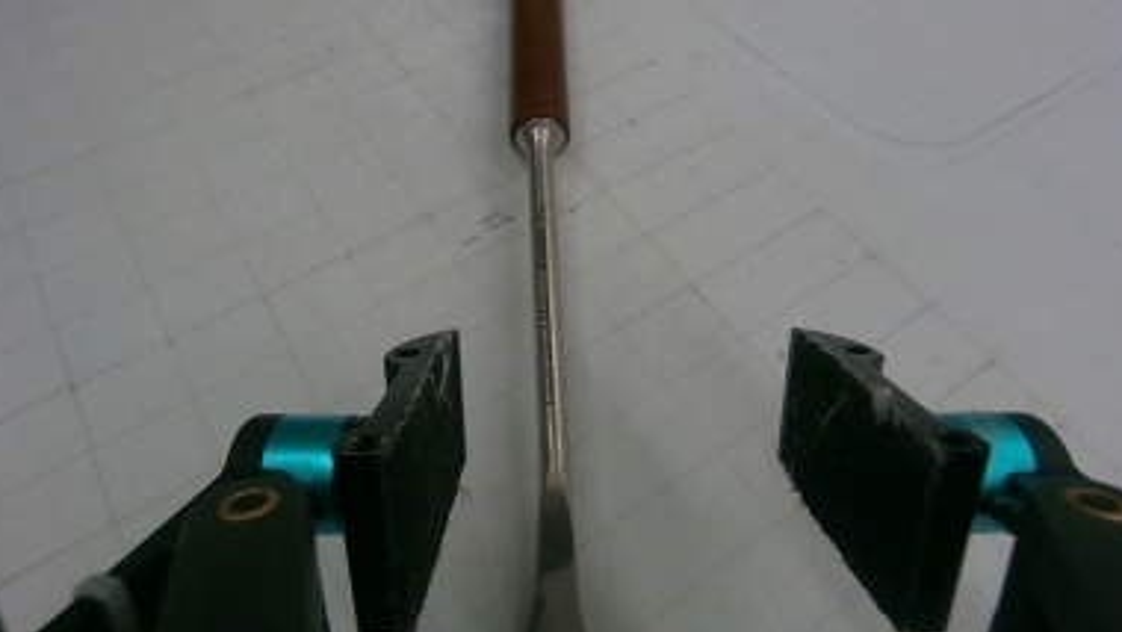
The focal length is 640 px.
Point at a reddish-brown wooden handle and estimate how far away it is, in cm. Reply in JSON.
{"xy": [538, 54], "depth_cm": 19.2}
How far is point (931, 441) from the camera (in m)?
0.07
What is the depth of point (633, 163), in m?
0.19
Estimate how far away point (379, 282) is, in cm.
16.9
